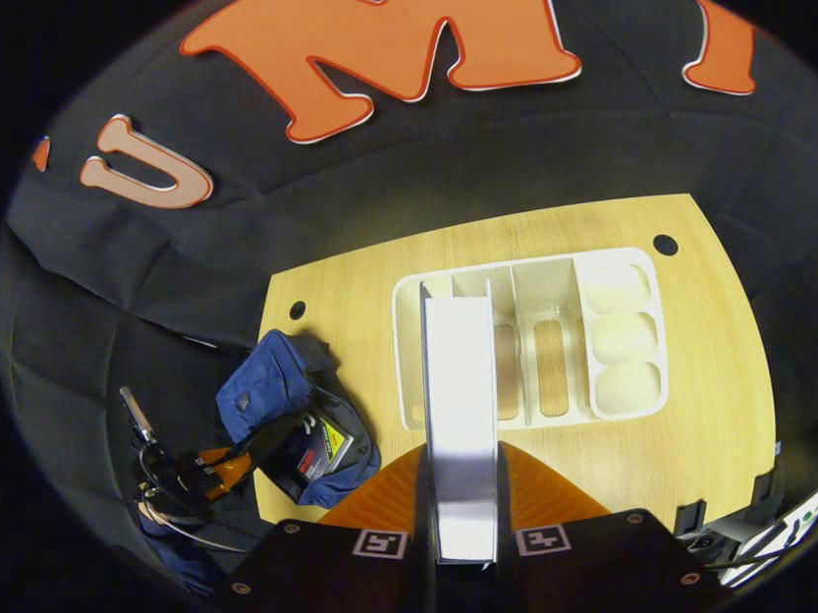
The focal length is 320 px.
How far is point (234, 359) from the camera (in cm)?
94.9
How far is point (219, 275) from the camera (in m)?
0.649
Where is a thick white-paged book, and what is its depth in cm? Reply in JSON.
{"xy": [461, 386], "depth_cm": 13.0}
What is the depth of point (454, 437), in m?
0.127
